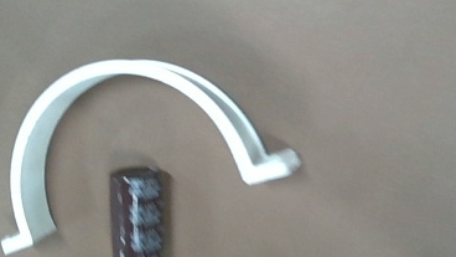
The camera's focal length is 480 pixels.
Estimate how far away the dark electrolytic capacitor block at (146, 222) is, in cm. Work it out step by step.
Real size ≈ 3.3 cm
Endpoints: (110, 222), (166, 222)
Size in pixels = 166 - 110 = 56 px
Distance = focal length * real size / size in pixels = 480 * 3.3 / 56 = 28.3 cm
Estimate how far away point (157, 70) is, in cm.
26.3
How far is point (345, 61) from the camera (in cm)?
26.0
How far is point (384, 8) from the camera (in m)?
0.250
